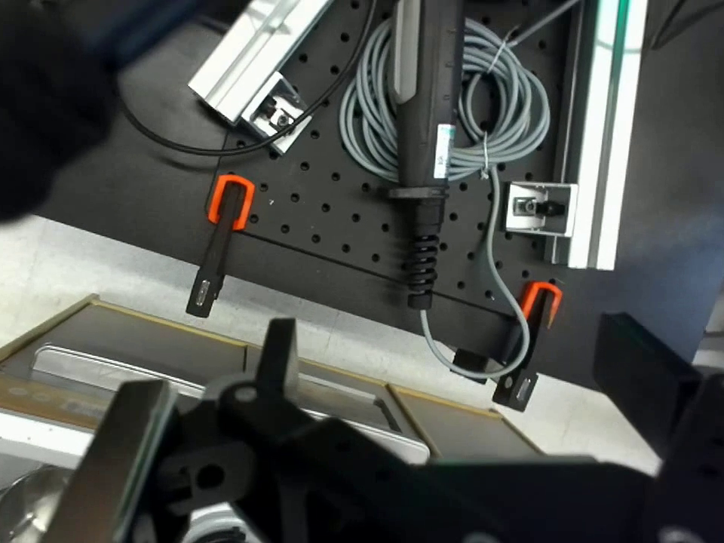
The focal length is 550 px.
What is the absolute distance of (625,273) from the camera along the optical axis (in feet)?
1.606

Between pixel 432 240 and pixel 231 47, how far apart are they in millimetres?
199

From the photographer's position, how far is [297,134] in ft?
1.387

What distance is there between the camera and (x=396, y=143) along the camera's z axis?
1.391ft

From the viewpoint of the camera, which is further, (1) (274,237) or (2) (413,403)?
(2) (413,403)

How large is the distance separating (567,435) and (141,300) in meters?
1.023

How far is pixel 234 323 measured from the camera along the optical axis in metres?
1.162

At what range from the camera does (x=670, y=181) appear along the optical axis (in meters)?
0.483

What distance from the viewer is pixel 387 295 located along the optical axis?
0.464 m

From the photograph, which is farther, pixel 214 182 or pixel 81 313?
pixel 81 313

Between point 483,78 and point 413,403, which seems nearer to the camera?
point 483,78

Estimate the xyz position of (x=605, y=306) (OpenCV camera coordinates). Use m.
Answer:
(0.215, 0.031, 0.491)

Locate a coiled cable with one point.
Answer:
(519,112)

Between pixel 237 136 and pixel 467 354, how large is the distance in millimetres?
269

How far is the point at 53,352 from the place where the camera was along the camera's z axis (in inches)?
26.73

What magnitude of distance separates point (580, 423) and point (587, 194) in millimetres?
1069

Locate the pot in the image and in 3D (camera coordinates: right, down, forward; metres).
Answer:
[33,502], at (-0.366, 0.258, 0.610)

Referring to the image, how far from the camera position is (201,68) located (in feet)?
1.254

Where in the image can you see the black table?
[338, 234]

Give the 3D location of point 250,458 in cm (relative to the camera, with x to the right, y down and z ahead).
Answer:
(-2.2, 3.7, 10.7)
